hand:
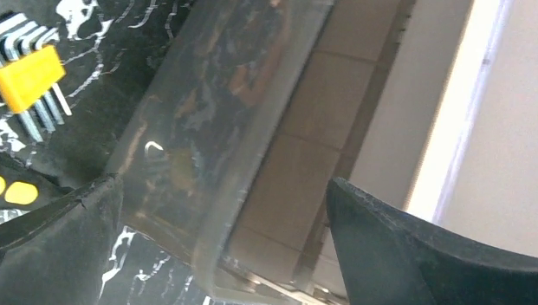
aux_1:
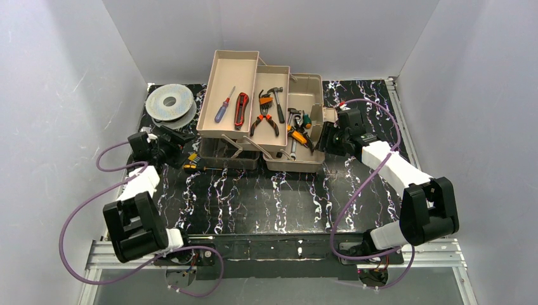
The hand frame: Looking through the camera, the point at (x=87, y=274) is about 11.1 centimeters away.
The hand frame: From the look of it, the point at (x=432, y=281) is 7.8 centimeters from the camera.
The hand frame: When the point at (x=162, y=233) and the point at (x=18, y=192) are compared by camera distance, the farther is the point at (x=162, y=233).
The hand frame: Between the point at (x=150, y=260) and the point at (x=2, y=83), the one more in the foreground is the point at (x=2, y=83).
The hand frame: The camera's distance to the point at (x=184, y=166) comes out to 20.7 centimeters.
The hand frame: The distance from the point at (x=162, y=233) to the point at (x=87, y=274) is 8.8 centimeters.
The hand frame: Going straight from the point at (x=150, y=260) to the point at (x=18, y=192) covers 16.7 centimeters.
